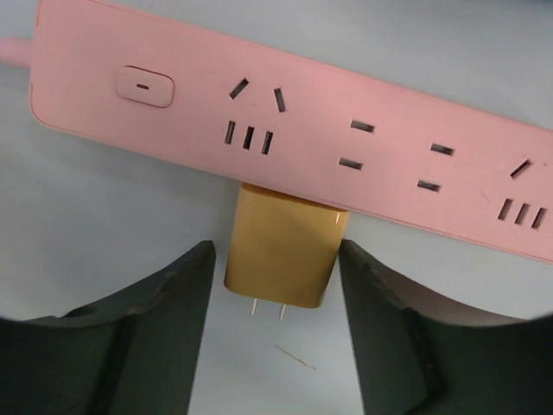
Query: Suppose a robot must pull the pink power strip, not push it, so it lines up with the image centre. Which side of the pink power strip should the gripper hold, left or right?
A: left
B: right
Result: A
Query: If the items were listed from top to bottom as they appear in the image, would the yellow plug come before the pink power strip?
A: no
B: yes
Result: A
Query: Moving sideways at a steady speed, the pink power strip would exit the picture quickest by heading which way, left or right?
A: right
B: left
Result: A
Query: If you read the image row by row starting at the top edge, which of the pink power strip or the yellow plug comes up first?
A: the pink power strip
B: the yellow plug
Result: A
